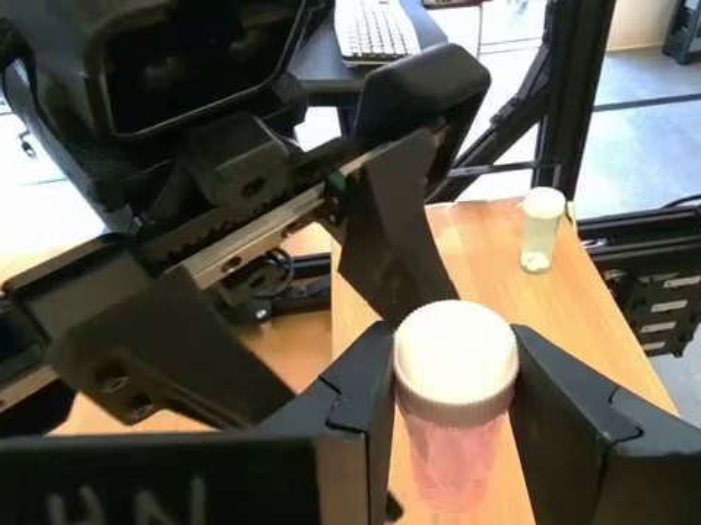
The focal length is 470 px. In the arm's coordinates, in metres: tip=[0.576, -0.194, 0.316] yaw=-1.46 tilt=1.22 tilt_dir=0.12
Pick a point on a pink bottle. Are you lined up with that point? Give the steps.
Pink bottle: pixel (453, 382)
Spot straight below the gripper: (459, 349)
Offset right in the image ~ -0.003 m
Offset up in the image ~ -0.015 m
Image right, in the arm's axes = (cos(yaw), sin(yaw)) = (cos(-1.46), sin(-1.46)) = (0.111, -0.994)
Image up, in the arm's axes = (-sin(yaw), cos(yaw)) = (0.994, 0.111)
Move = offset right * image right + offset up * image up = -0.003 * (0.111, -0.994) + (-0.015) * (0.994, 0.111) = (-0.015, 0.001) m
Goal = tip + move = (0.576, -0.194) + (-0.015, 0.001) = (0.561, -0.193) m
Distance to move = sqrt((-0.015)**2 + 0.001**2) = 0.015 m
Lined up (within 0.02 m)? 0.015 < 0.02, so yes
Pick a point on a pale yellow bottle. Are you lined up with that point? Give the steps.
Pale yellow bottle: pixel (542, 232)
Spot straight below the gripper: (459, 349)
Offset right in the image ~ 0.073 m
Offset up in the image ~ 0.194 m
Image right, in the arm's axes = (cos(yaw), sin(yaw)) = (cos(-1.46), sin(-1.46)) = (0.111, -0.994)
Image up, in the arm's axes = (-sin(yaw), cos(yaw)) = (0.994, 0.111)
Move = offset right * image right + offset up * image up = 0.073 * (0.111, -0.994) + 0.194 * (0.994, 0.111) = (0.201, -0.051) m
Goal = tip + move = (0.576, -0.194) + (0.201, -0.051) = (0.777, -0.245) m
Distance to move = sqrt(0.201**2 + (-0.051)**2) = 0.207 m
Lined up (within 0.02 m)? 0.207 >= 0.02, so no
